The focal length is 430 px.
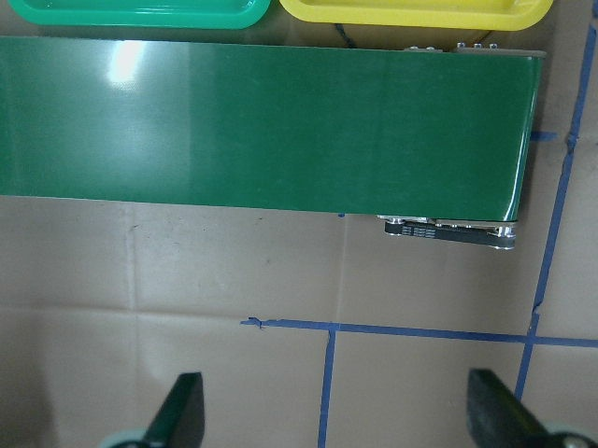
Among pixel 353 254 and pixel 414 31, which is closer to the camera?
pixel 414 31

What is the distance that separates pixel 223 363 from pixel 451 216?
1.085 ft

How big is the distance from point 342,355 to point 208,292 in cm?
18.1

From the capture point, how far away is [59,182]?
41.7 centimetres

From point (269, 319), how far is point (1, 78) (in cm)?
36.9

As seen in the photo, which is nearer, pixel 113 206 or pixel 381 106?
pixel 381 106

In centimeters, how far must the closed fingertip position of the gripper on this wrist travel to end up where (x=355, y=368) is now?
40.1

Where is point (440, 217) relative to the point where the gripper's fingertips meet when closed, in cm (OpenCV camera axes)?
(12.0, -6.3, 25.7)

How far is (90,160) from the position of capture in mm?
411

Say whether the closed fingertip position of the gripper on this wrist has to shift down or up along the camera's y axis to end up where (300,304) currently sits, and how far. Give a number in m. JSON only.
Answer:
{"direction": "down", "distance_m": 0.041}

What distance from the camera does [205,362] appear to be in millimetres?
543

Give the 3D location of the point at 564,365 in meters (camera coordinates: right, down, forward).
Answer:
(0.319, 0.177, 0.527)

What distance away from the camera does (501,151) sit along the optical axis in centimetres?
39.7

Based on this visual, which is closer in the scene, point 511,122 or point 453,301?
point 511,122

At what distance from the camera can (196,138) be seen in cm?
40.4

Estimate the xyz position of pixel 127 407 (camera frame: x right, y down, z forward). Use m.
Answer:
(-0.232, 0.245, 0.564)

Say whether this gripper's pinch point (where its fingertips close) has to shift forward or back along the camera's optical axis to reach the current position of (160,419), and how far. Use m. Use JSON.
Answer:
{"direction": "back", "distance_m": 0.046}

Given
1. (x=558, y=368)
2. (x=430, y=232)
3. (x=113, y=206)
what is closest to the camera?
(x=430, y=232)

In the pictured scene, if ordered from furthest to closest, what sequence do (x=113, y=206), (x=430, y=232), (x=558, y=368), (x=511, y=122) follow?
1. (x=558, y=368)
2. (x=113, y=206)
3. (x=430, y=232)
4. (x=511, y=122)

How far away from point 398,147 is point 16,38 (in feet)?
1.183

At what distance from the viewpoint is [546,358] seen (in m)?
0.526

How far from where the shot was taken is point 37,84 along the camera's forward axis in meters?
0.396

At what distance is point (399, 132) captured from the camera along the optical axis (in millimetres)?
396

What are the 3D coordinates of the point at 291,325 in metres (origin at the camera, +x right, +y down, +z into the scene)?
(-0.015, 0.127, 0.526)

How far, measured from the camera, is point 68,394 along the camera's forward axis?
22.14 inches

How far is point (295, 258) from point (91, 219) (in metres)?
0.242

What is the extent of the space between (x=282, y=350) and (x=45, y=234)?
0.315 meters
